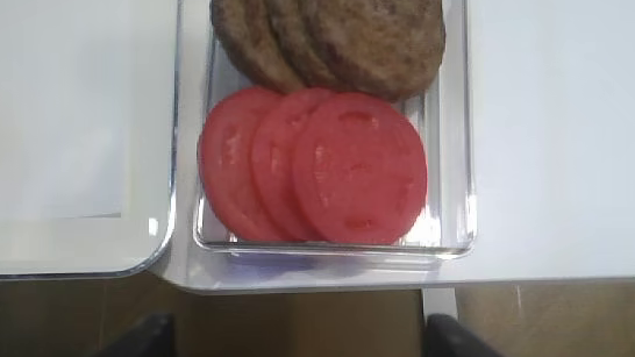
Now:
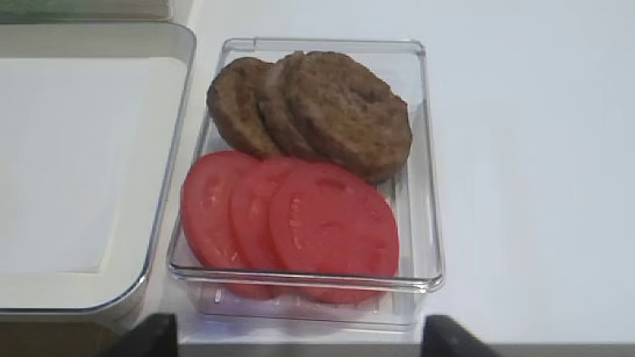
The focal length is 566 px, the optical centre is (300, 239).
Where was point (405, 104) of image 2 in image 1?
out of view
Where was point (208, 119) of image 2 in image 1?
[215, 39]
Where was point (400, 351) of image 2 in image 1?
[423, 286]
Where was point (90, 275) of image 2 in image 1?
[112, 218]
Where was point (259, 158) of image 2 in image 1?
[277, 91]
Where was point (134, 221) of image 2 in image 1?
[147, 153]
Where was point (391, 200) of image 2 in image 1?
[419, 118]
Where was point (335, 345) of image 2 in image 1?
[362, 285]
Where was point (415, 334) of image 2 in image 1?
[440, 273]
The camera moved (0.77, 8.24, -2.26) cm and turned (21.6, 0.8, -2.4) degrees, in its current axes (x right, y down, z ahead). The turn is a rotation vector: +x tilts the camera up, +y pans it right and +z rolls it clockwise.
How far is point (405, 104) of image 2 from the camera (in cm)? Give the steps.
Same point in image 1: out of view, so can't triangulate
Depth ≈ 37.9 cm
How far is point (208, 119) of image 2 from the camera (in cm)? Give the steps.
Same point in image 1: (215, 39)
Lens distortion: small
Without the rotation = (215, 39) rotated by (-21.6, -0.8, 2.4) degrees = (216, 257)
Parallax in y = 257 − 119 = 138 px
Pixels from centre = 257 − 239 = 18 px
Depth = (focal length × move down − pixels from centre × move ahead) ÷ parallax = (566 × 8.24 − 18 × (-2.26)) ÷ 138 = (4663.84 − (-40.68)) ÷ 138 = 4704.52 ÷ 138 = 34.1 cm
